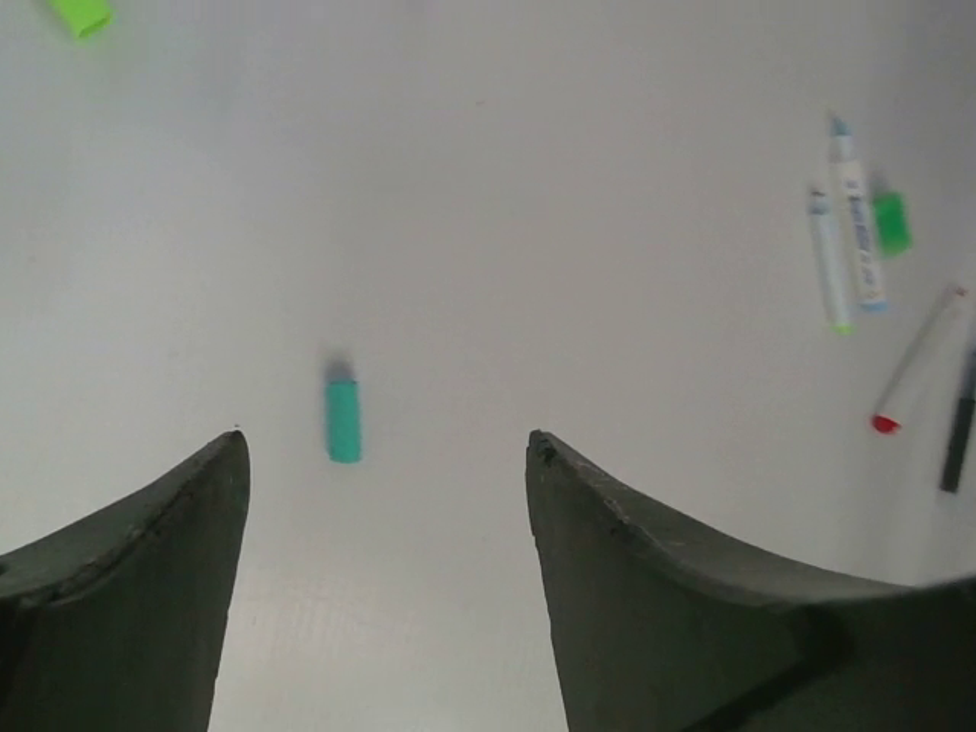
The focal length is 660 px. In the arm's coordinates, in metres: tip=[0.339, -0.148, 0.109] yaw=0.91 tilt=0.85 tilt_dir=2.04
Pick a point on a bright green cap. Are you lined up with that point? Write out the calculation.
Bright green cap: pixel (886, 205)
Spot straight below the gripper: (267, 382)
Gap right in the picture ≈ 0.348 m
Gap up in the picture ≈ 0.078 m
Picture right, in the arm's axes = (cos(yaw), sin(yaw)) = (cos(0.91), sin(0.91)) = (0.614, 0.790)
Picture up, in the arm's axes = (-sin(yaw), cos(yaw)) = (-0.790, 0.614)
Move = gap right · picture right + gap up · picture up = 0.348 · (0.614, 0.790) + 0.078 · (-0.790, 0.614) = (0.152, 0.323) m
Target = tip + move = (0.339, -0.148) + (0.152, 0.323) = (0.491, 0.175) m
Distance to move = √(0.152² + 0.323²) = 0.357 m
Lined up (within 0.02 m)? 0.357 ≥ 0.02, so no
